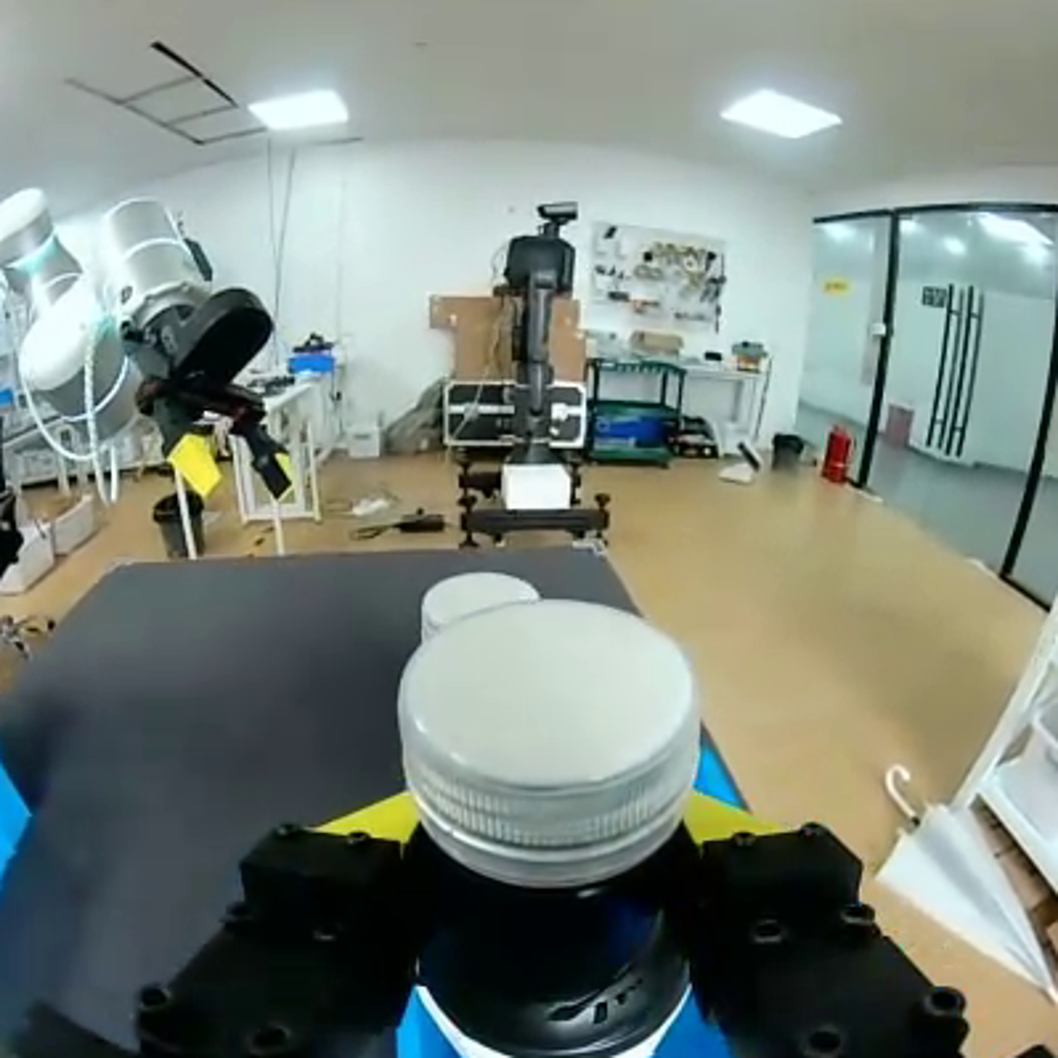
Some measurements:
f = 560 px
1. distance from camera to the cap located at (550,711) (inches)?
Relative to the camera, the cap located at (550,711) sits at a depth of 2.9 inches.
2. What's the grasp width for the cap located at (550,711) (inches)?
The physical width of the cap located at (550,711) comes out to 1.6 inches.
